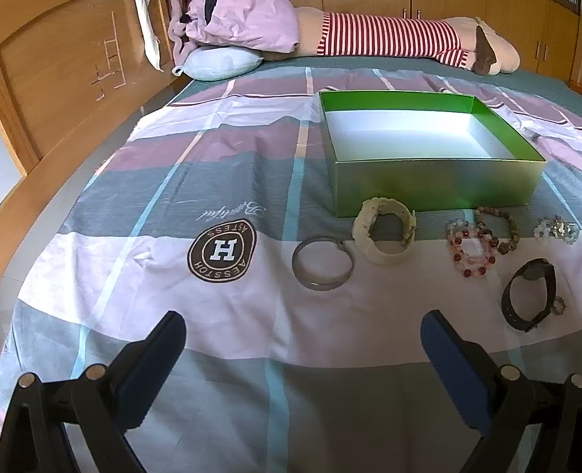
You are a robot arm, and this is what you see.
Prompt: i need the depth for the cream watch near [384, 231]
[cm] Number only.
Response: 28.7

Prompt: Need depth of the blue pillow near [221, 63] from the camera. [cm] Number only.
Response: 69.6

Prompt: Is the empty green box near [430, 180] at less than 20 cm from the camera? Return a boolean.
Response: False

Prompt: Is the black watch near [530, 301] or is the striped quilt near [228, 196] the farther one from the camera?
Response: striped quilt

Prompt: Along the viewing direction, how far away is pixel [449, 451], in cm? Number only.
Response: 13.7

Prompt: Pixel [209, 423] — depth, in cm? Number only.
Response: 17.3

